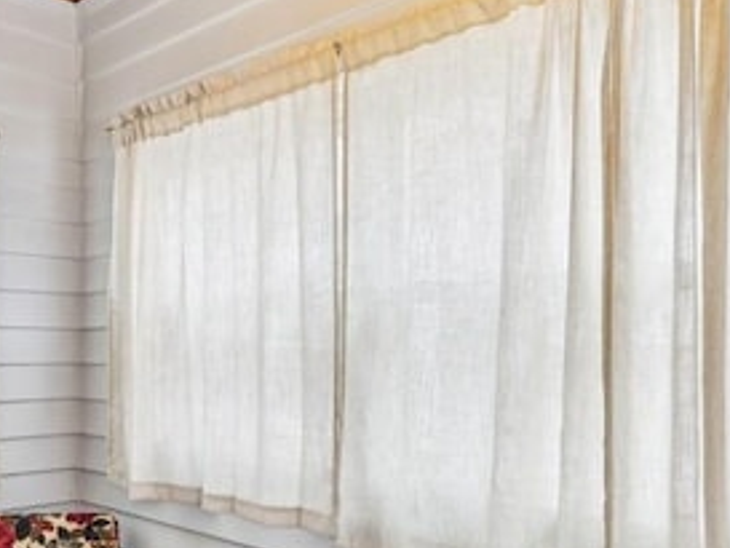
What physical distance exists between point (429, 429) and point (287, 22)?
1221mm

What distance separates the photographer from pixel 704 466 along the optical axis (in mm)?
1505

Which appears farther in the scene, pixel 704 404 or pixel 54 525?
pixel 54 525

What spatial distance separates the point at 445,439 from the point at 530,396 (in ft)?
0.83

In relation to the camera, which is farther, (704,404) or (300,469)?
(300,469)

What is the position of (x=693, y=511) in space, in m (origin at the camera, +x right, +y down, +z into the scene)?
(0.56, 0.41, 1.50)

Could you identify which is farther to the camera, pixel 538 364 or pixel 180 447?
pixel 180 447

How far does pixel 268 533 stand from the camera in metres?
2.36

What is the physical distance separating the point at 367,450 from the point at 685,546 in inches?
30.1

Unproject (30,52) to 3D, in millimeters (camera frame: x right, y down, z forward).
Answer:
(-1223, -804, 3080)

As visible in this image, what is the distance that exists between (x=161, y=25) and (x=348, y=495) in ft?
5.65

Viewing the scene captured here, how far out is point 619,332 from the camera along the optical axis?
1626 mm

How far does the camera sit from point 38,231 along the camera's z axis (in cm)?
303

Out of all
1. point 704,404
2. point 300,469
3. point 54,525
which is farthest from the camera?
point 54,525

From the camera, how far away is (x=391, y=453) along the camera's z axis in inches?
78.4

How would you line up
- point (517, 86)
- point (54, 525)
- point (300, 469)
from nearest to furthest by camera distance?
point (517, 86) → point (300, 469) → point (54, 525)

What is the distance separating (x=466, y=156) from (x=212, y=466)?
116cm

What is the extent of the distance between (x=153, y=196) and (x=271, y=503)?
42.7 inches

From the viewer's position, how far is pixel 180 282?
8.53ft

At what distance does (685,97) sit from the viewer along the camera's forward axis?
1596mm

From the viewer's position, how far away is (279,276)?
232cm

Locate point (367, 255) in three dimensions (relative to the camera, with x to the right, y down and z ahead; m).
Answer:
(0.00, -0.04, 2.10)

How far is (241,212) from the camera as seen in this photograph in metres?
2.45
